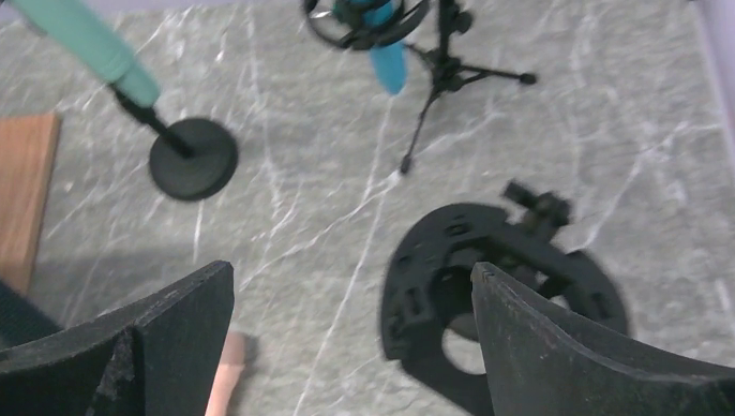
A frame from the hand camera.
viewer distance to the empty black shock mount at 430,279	0.19m.
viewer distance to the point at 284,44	0.62m.
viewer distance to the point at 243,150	0.57m.
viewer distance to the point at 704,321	0.46m.
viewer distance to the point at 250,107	0.59m.
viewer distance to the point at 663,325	0.46m.
